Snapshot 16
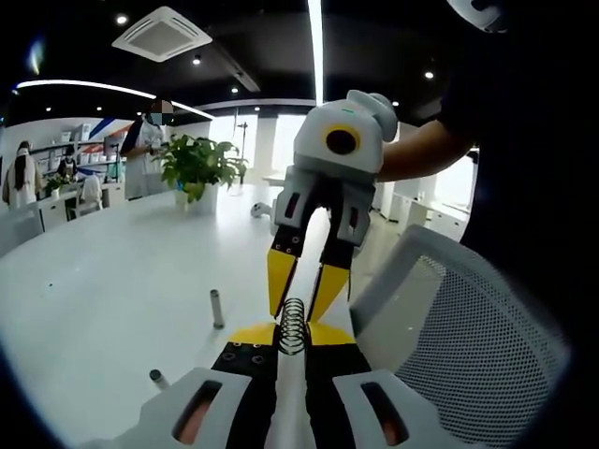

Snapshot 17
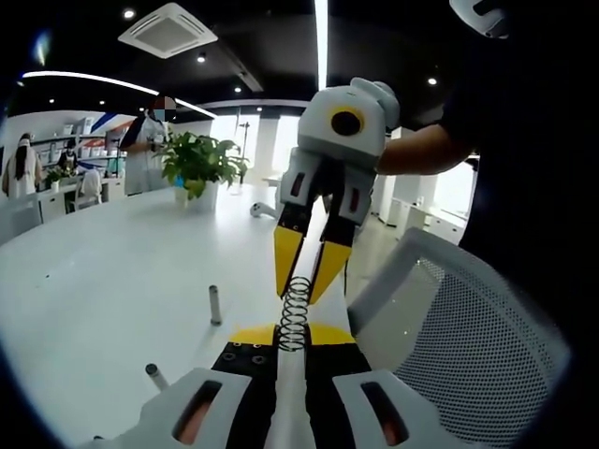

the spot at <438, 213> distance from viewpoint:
3.116 m.
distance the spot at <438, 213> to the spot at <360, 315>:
3.900 m.
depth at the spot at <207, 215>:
0.716 m.
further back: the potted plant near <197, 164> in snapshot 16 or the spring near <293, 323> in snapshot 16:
The potted plant.
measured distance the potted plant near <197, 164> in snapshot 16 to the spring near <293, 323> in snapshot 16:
0.721 m.
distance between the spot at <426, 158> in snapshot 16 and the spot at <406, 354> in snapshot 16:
0.298 m.
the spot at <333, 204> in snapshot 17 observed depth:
0.160 m.
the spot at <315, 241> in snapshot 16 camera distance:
0.574 m.
